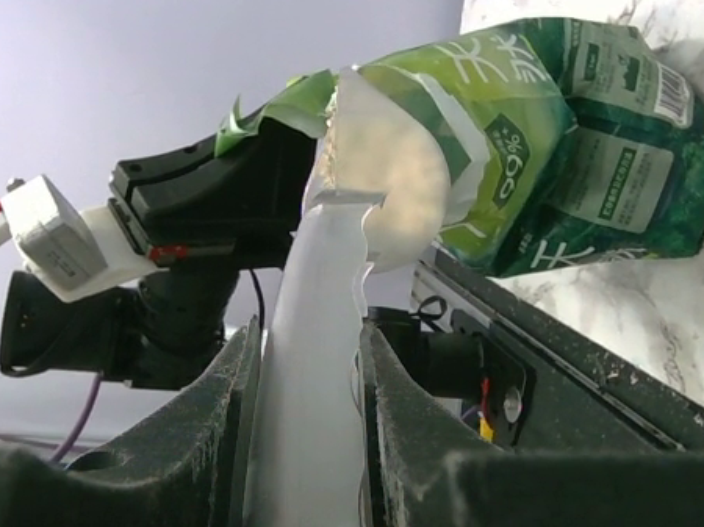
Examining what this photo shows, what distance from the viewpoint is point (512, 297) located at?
574 mm

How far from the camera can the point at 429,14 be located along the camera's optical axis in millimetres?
811

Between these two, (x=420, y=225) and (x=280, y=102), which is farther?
(x=280, y=102)

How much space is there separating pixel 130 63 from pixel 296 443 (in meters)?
0.762

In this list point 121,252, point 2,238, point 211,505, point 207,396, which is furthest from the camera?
point 121,252

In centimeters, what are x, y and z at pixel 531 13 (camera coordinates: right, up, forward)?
(16.7, 23.4, 57.2)

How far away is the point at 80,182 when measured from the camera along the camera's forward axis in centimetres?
78.4

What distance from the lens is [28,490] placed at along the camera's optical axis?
39 mm

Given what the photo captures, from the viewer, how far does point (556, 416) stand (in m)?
0.466

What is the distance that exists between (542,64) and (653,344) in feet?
0.582

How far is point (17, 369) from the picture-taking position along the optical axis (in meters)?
0.348

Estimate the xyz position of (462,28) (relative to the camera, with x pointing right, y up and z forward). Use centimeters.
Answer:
(14.1, 30.1, 78.5)

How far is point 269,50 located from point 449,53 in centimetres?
55.8

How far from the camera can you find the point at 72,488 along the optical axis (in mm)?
41

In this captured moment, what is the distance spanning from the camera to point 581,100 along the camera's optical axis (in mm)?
318

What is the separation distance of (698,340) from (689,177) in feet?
0.286

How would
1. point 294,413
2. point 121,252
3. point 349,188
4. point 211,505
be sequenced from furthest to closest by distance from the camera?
point 121,252
point 349,188
point 294,413
point 211,505

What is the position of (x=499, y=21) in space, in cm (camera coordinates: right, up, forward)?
(15.7, 25.8, 65.1)

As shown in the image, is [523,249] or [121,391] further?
[121,391]

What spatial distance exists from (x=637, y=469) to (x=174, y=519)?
45 millimetres

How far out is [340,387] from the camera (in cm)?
12.8

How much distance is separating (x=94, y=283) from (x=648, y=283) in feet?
1.030

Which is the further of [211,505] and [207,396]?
[207,396]
